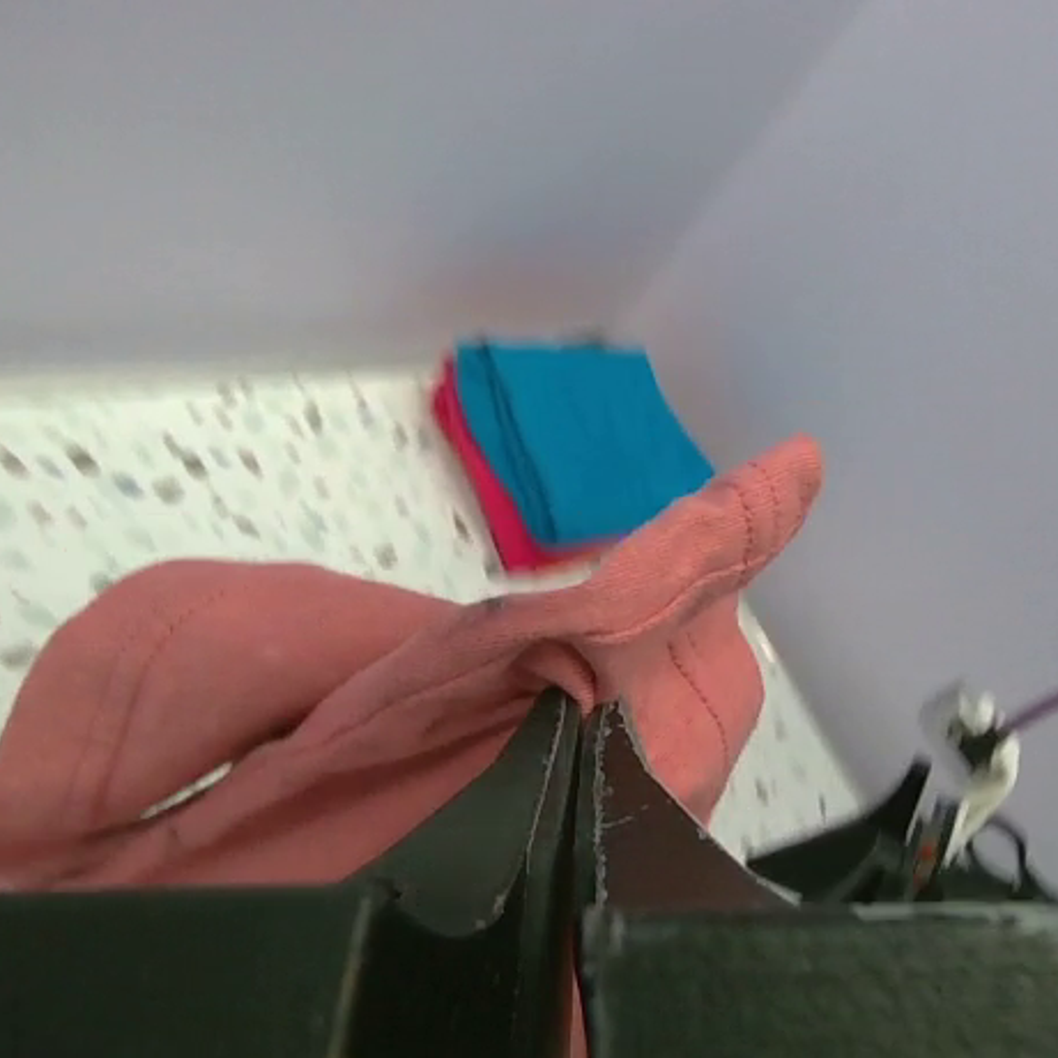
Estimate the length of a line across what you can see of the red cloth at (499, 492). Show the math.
Real size ≈ 18.7 cm
Edge pixels: (432, 399), (552, 565)
Size in the image = √((552 - 432)² + (565 - 399)²) = 205 px
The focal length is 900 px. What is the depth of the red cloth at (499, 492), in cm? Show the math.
Depth = focal length · real size / size in the image = 900 · 18.7 / 205 = 82.1 cm
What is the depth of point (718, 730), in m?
0.160
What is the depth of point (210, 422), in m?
0.677
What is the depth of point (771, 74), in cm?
77.5
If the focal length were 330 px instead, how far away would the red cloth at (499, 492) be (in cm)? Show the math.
Depth = focal length · real size / size in the image = 330 · 18.7 / 205 = 30.1 cm
